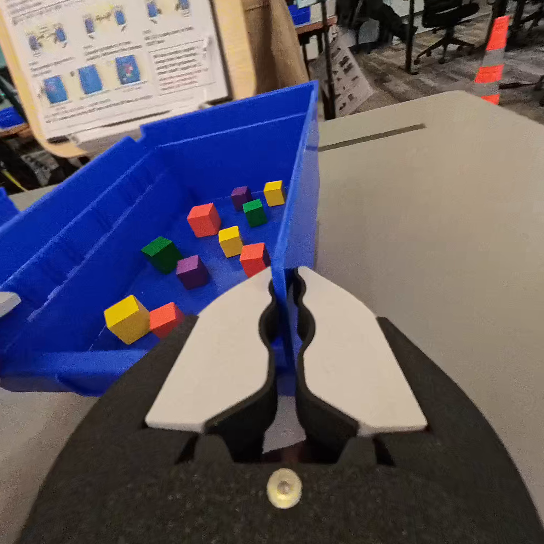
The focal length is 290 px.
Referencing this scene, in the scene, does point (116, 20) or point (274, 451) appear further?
point (116, 20)

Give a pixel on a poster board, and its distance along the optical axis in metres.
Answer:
(110, 46), 0.420 metres

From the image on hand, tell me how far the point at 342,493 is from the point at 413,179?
436 mm

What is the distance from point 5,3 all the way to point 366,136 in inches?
22.08

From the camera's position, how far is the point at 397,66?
13.310ft

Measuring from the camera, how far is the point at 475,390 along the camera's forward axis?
0.180m

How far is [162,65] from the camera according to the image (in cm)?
41.6

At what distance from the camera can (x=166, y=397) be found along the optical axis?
68 mm

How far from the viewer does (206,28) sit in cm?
40.3

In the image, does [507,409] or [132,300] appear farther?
[132,300]

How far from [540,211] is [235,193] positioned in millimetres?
331

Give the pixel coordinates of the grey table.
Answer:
(463, 245)

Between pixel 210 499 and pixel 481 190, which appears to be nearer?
pixel 210 499

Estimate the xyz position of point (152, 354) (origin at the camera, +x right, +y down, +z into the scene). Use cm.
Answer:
(-3.3, 2.4, 8.0)

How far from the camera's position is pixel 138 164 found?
334 mm

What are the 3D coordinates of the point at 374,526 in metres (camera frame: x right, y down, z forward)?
(0.016, 0.040, 0.041)

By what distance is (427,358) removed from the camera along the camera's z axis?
76mm

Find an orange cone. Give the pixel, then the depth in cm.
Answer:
(492, 61), 133.9 cm

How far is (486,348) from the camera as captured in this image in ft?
0.652

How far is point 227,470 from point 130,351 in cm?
12.1
